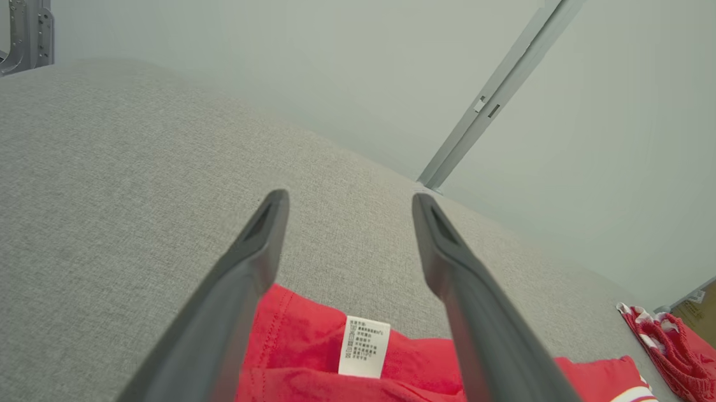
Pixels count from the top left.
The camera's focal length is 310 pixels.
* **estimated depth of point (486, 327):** 7cm
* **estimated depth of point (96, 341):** 15cm
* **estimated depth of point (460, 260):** 8cm
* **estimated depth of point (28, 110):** 23cm
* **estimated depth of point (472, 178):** 80cm
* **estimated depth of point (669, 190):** 79cm
